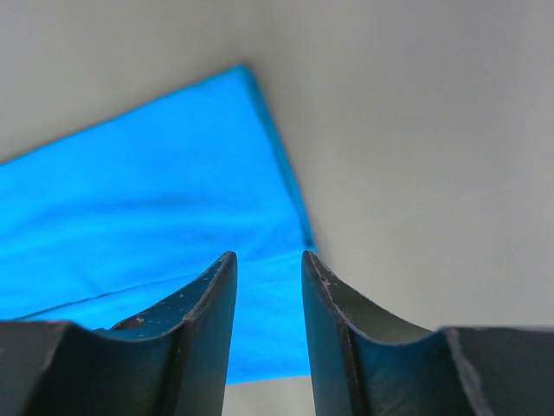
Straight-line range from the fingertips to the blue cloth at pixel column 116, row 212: 14.1 centimeters.
